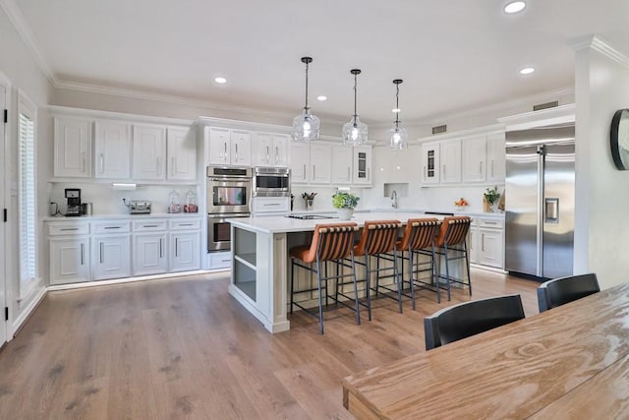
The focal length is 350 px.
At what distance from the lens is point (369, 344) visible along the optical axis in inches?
110

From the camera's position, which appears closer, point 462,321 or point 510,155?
point 462,321

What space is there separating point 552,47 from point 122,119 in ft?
17.2

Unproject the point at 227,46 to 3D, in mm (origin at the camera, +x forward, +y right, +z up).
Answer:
(3533, -876, 1643)

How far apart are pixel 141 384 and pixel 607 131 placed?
4656mm

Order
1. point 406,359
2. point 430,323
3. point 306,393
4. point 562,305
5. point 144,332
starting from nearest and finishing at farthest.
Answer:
point 406,359 < point 430,323 < point 562,305 < point 306,393 < point 144,332

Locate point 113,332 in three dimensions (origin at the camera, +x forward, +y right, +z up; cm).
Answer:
(303, -173, -106)

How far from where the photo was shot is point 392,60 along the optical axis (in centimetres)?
387

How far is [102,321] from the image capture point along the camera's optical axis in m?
3.31

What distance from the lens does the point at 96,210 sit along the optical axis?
16.4ft

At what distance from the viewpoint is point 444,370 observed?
864 millimetres

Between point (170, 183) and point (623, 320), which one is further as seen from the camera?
point (170, 183)

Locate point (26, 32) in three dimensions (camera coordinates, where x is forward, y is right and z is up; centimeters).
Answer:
(321, -264, 162)

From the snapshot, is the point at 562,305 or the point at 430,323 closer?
the point at 430,323

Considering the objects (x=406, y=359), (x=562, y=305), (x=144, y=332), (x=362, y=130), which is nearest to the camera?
(x=406, y=359)

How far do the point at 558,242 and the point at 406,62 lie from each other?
119 inches

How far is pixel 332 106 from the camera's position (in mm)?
5926

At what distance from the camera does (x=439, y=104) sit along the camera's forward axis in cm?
574

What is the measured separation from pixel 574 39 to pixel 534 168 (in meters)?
1.87

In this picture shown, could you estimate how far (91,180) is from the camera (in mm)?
4730

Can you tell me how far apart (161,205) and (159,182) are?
17.5 inches

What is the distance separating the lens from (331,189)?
277 inches

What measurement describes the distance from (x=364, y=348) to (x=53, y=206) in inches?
176
